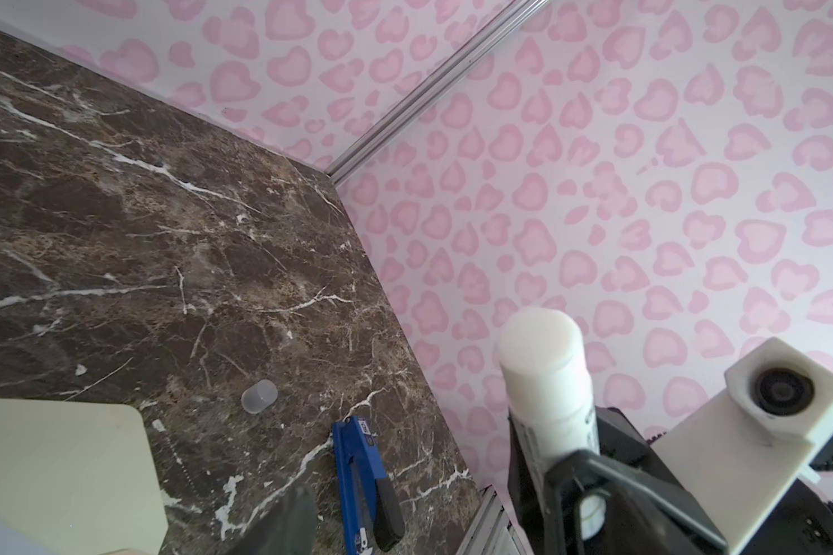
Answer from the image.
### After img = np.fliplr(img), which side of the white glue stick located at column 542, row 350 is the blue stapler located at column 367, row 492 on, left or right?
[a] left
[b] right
b

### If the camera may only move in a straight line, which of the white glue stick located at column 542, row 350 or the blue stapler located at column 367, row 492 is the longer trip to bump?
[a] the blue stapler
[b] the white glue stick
a

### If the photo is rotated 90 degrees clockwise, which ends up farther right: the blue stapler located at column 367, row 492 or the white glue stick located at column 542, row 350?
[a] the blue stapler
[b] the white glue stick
b

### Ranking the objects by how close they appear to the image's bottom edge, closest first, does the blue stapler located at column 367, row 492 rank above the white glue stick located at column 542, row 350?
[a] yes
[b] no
a

